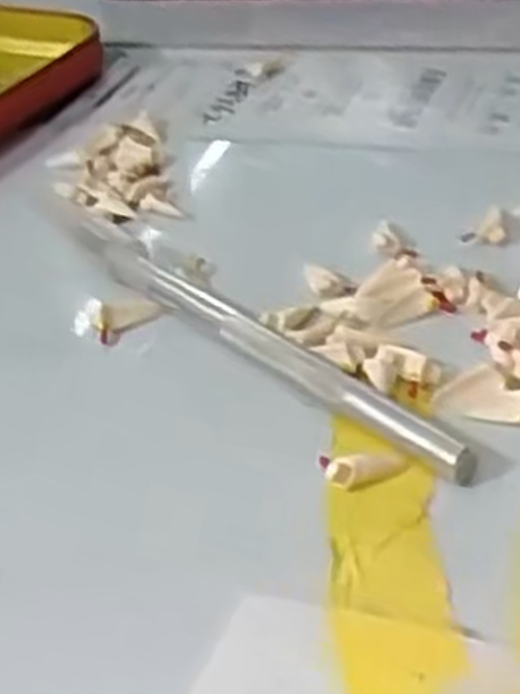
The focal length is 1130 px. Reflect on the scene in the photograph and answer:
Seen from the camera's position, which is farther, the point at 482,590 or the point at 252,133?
the point at 252,133

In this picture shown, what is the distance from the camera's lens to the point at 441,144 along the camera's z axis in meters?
0.333

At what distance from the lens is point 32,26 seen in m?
0.425

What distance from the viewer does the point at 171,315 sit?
0.268 m

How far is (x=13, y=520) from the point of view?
22.0cm

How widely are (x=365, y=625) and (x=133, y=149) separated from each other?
0.197 m

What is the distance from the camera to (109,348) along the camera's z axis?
26.5 centimetres

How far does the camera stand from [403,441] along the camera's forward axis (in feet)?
0.717

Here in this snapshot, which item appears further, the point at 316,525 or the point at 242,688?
the point at 316,525

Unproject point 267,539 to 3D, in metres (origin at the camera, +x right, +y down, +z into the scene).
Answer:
(0.001, 0.035, 0.206)

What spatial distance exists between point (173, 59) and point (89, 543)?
239mm

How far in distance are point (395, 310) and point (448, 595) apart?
86 mm

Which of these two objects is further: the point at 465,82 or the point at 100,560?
the point at 465,82

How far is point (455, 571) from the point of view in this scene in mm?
194

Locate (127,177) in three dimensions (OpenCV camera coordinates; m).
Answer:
(-0.039, -0.049, 0.328)

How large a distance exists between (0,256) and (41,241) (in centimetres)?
1.2

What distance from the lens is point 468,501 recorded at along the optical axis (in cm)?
20.9

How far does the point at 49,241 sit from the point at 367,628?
0.493 feet

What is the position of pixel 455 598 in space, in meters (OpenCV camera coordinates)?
(0.033, 0.042, 0.189)

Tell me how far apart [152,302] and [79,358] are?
2.2cm

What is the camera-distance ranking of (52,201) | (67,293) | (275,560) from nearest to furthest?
(275,560) → (67,293) → (52,201)

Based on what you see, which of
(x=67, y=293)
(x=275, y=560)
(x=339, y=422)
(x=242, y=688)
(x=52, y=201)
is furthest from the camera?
(x=52, y=201)

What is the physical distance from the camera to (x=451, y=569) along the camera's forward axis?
0.195 meters
